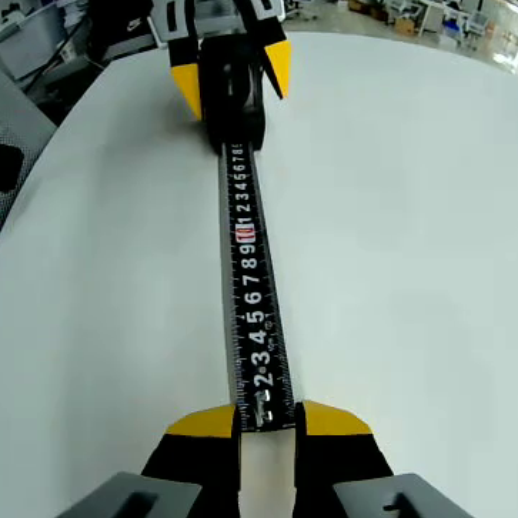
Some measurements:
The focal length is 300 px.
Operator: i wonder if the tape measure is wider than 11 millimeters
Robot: yes
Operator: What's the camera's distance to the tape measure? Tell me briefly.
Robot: It's 116 millimeters away.
